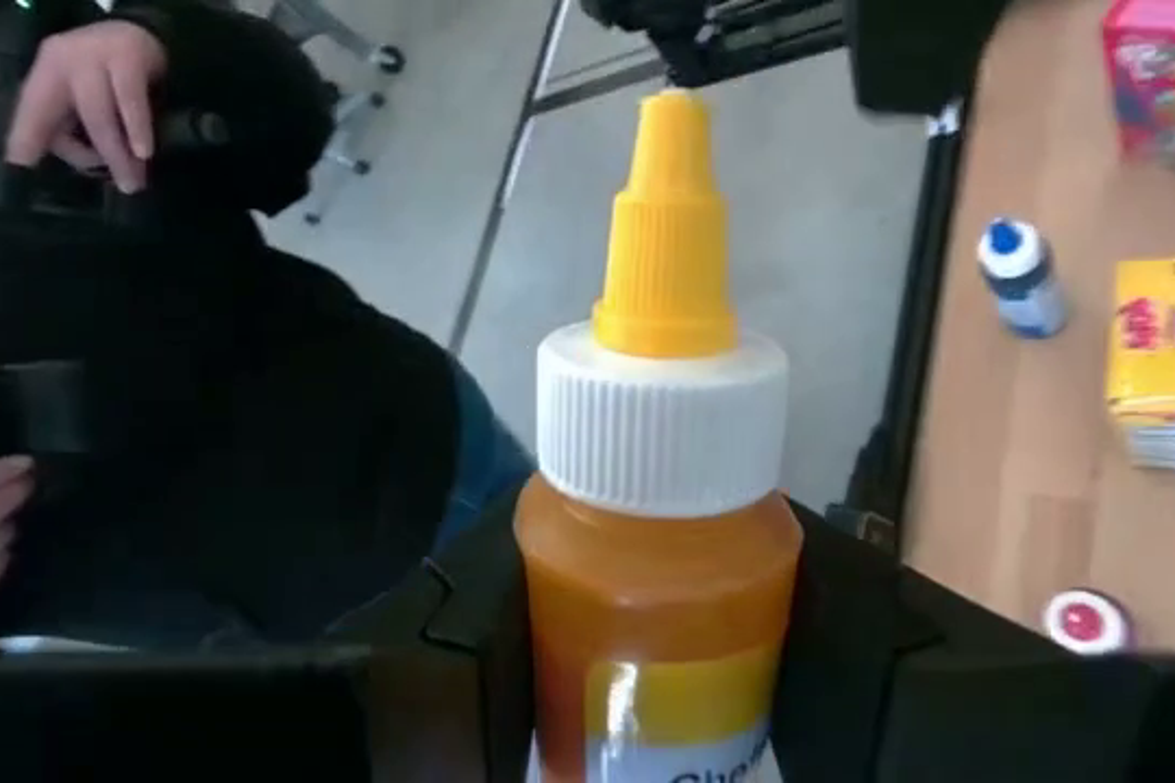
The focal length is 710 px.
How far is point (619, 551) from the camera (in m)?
0.071
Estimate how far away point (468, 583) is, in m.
0.070
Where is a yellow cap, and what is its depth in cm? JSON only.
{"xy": [664, 318], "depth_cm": 7.1}
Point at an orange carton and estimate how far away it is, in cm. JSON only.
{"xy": [1173, 336], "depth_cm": 28.9}
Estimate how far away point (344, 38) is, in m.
3.118
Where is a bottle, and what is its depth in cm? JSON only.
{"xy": [656, 525], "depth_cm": 7.1}
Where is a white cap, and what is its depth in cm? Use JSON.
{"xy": [660, 427], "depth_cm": 6.8}
